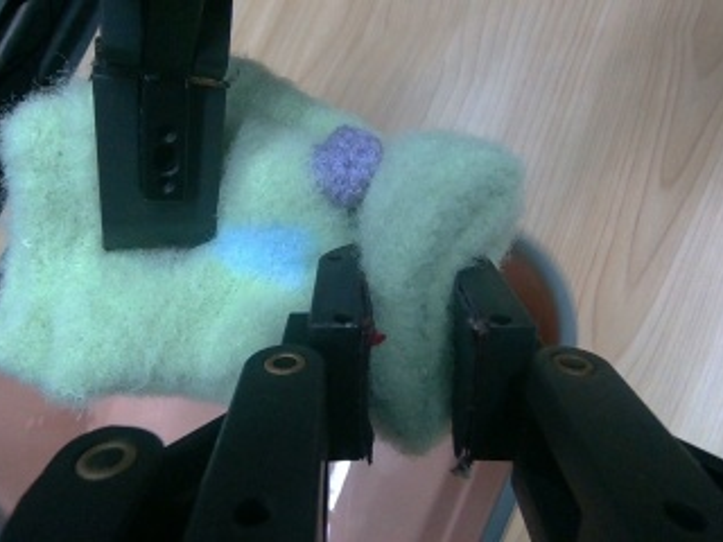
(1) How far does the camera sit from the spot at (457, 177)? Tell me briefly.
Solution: 0.091 metres from the camera.
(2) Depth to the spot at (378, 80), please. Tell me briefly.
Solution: 0.304 metres or so.
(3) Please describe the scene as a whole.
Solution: The jaws of a dark gripper are closed around part of a soft, pale green fabric item, and another dark mechanical part is visible at the upper left. Beneath the fabric is a pinkish container with a grey-blue rim. The surface in the background is light in colour and has a wood grain.
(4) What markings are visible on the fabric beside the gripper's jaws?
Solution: Purple and light blue patches
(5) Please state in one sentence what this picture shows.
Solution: A dark robotic gripper is holding a fuzzy pale green piece of fabric above a pinkish container on a wood-grain surface.
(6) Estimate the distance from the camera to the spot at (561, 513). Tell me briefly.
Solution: That's 0.063 metres.
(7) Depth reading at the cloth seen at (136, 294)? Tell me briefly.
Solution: It's roughly 0.108 metres from the lens.
